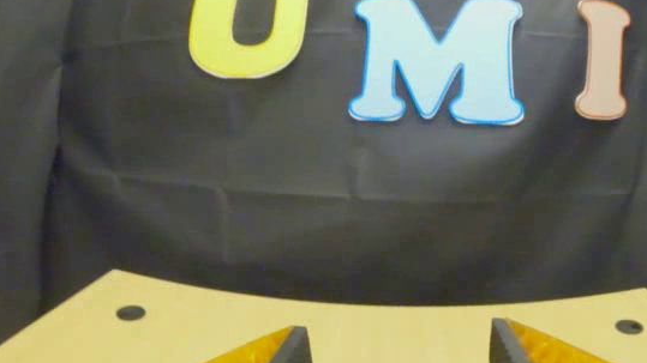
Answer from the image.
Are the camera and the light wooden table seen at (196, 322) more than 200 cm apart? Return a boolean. False
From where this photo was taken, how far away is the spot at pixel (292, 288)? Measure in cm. About 94.2 cm.
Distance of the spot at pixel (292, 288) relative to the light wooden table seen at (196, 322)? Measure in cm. About 33.3 cm.
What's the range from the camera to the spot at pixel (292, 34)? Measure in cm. About 85.4 cm.
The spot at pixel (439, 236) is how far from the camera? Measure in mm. About 832 mm.
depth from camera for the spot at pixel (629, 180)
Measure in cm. About 68.0 cm.
